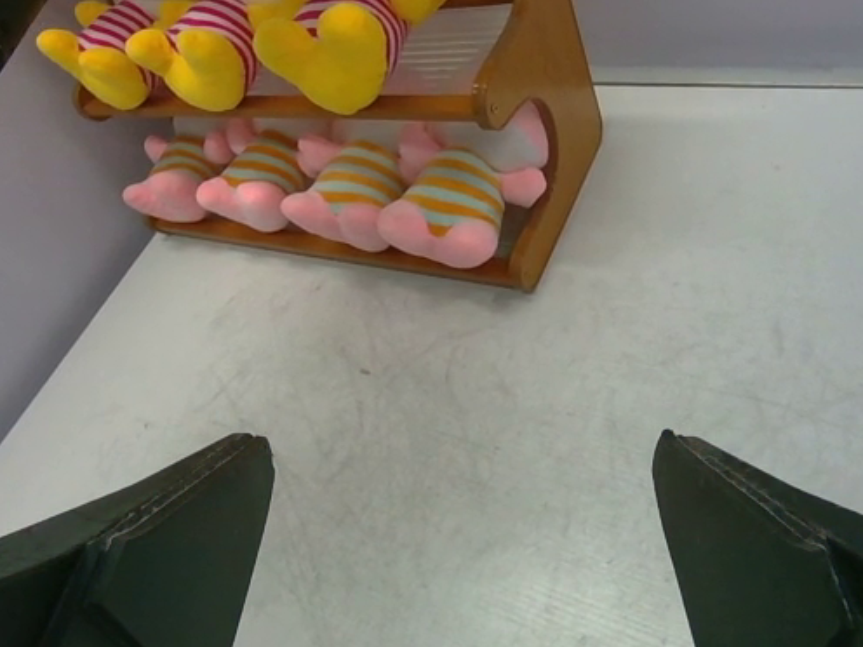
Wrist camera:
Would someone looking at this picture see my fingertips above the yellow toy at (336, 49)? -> No.
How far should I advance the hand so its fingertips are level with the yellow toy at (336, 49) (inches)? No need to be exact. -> About 14 in.
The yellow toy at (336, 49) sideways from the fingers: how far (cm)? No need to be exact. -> Left 8 cm.
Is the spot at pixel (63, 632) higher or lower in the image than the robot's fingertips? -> Lower.
